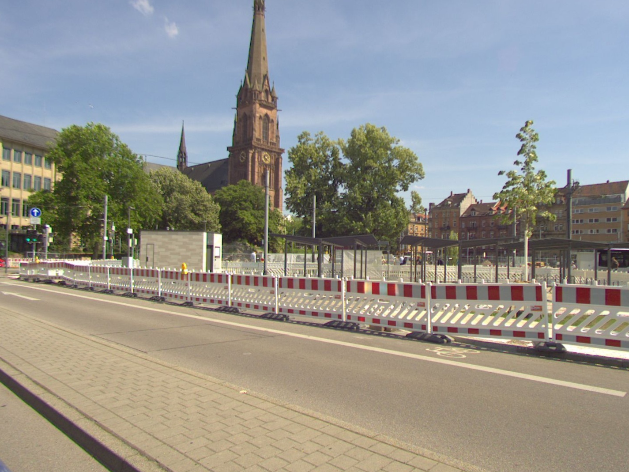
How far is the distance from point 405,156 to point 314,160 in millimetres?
13949

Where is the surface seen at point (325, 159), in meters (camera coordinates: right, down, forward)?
(1.94, -11.83, 70.17)

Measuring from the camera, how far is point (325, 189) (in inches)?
2475

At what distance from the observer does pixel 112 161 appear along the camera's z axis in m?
66.4

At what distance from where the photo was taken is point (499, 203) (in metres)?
13.9

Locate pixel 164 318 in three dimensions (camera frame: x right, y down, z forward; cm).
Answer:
(-368, 197, 1102)

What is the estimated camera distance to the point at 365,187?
2401 inches

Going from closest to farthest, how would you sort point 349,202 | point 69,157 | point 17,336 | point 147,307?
point 17,336 < point 147,307 < point 349,202 < point 69,157

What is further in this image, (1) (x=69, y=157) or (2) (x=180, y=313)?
(1) (x=69, y=157)

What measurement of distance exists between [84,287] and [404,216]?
48.8 meters

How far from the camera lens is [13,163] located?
248 feet

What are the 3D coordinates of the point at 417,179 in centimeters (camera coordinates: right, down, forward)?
(1487, -784, 6242)

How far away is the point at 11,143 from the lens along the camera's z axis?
74.8m

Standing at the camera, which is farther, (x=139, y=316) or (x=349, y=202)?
(x=349, y=202)

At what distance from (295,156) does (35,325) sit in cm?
5755

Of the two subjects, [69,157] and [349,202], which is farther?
[69,157]

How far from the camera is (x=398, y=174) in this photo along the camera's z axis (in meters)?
59.7

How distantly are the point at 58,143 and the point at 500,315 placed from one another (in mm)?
70483

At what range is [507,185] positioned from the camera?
529 inches

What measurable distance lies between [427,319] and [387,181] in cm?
5528

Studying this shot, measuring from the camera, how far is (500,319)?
1181 centimetres

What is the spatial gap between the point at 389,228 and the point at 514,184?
46.9 metres

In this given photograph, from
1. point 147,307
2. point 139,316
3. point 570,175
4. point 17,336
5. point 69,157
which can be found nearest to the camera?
point 17,336
